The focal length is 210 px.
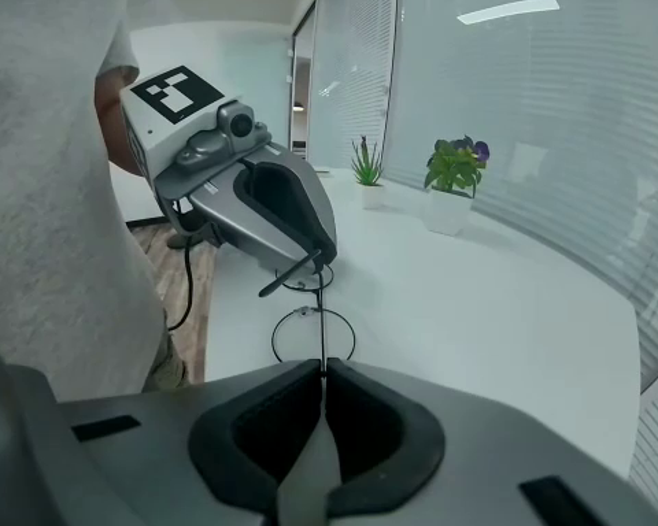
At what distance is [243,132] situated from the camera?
134mm

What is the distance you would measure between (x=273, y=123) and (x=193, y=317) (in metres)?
2.360

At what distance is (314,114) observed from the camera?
1442 mm

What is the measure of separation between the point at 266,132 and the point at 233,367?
7.10 inches

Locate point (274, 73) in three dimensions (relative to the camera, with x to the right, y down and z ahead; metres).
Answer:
(-0.640, -2.274, 1.902)

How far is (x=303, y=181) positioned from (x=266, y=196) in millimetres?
42

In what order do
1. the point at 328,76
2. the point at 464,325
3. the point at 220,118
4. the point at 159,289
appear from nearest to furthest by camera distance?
the point at 220,118
the point at 464,325
the point at 328,76
the point at 159,289

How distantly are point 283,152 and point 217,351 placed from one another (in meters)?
0.161

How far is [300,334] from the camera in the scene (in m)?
0.135

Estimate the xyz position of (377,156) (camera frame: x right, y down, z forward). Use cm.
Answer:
(21.6, -46.7, 83.8)

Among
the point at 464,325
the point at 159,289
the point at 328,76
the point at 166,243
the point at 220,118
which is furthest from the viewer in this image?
the point at 166,243

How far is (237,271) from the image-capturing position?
0.189 m

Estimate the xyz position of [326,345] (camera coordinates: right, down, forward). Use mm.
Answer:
(-1, 54, 129)

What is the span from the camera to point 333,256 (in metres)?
0.146

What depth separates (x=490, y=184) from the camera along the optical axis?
449 millimetres

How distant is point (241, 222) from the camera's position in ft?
0.419

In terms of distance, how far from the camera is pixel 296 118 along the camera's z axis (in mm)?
2202

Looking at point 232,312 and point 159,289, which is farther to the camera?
point 159,289

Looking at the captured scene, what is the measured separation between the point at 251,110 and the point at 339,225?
0.668 ft

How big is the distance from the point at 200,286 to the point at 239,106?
1498 millimetres

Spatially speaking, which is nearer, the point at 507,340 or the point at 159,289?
the point at 507,340

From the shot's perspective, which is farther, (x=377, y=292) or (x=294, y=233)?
(x=377, y=292)

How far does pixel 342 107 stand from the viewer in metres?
1.047
